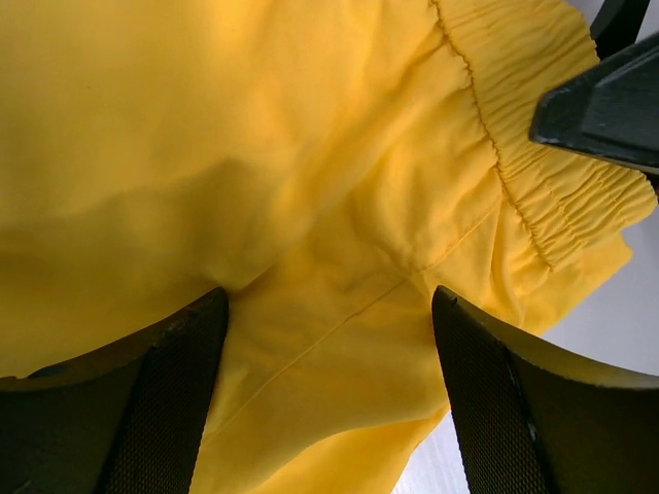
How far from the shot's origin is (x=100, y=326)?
0.428ft

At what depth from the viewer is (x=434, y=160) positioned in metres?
0.163

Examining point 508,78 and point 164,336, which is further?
point 508,78

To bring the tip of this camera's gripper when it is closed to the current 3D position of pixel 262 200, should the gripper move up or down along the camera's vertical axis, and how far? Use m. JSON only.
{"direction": "up", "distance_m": 0.033}

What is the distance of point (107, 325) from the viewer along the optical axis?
0.431 ft

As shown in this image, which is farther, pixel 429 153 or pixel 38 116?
pixel 429 153

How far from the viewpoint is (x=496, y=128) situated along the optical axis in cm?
16.3

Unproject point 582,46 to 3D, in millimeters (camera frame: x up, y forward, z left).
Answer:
(79, 162, -101)

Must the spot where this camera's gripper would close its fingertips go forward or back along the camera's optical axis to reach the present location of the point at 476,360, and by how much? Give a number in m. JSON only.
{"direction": "back", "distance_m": 0.045}

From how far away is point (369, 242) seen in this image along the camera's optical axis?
159 millimetres

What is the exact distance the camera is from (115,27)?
120 millimetres

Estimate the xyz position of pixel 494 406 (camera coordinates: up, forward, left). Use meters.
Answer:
(-0.037, 0.093, -0.038)

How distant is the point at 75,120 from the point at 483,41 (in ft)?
0.492

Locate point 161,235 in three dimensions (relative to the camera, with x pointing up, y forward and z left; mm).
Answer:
(3, 134, 56)

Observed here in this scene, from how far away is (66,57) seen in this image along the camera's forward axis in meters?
0.118

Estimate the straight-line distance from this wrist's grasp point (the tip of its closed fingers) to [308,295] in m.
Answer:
0.009

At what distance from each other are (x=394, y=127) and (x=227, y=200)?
2.74 inches

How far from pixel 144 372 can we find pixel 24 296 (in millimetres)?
66

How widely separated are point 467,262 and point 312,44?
0.337 feet

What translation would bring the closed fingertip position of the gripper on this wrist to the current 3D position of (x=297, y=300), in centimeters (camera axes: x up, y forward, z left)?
(-0.3, 0.5, 1.1)

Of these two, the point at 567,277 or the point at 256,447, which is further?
the point at 567,277

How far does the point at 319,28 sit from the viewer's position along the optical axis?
142 millimetres

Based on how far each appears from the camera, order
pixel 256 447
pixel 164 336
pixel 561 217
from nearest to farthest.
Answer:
pixel 164 336
pixel 256 447
pixel 561 217

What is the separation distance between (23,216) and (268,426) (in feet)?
0.337

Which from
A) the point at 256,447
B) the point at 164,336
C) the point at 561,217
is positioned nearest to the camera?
the point at 164,336

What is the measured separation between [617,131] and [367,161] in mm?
78

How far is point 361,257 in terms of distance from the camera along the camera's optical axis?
160mm
